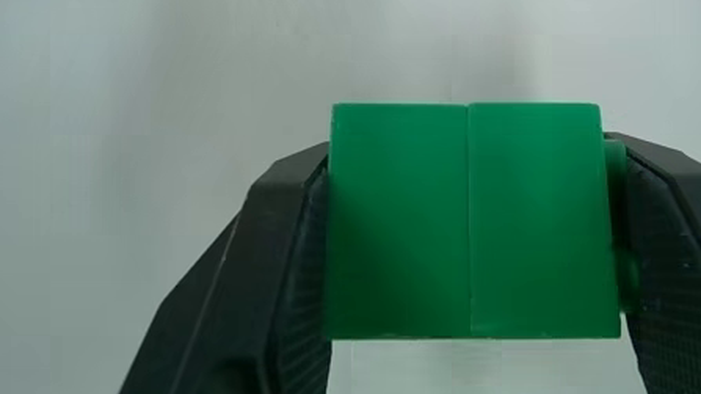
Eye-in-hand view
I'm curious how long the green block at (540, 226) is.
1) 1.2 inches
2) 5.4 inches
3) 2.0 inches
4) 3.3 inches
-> 1
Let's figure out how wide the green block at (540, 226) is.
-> 0.7 inches
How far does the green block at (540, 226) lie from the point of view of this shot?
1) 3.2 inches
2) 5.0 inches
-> 1
